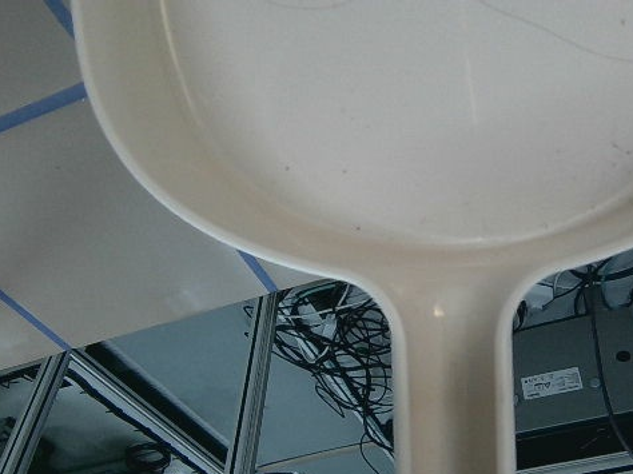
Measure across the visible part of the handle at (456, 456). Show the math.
Real size: about 3.0 cm
Edges: (397, 458), (514, 456)
Apparent size = sqrt((514 - 397)^2 + (458 - 456)^2) = 117 px
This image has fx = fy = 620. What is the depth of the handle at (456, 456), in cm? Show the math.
Depth = focal length * real size / apparent size = 620 * 3.0 / 117 = 15.9 cm
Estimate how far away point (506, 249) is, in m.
0.21
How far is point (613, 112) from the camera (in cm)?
21.8
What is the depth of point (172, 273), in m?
0.58
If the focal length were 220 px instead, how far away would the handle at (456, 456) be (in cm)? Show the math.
Depth = focal length * real size / apparent size = 220 * 3.0 / 117 = 5.6 cm
